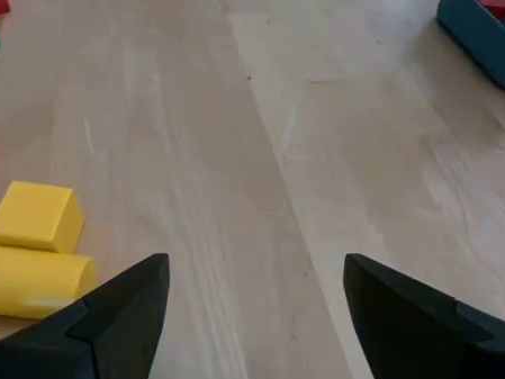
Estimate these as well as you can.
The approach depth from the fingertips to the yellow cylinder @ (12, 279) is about 0.04 m.
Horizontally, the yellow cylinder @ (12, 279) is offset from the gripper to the left.
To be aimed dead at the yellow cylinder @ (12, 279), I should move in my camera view down.
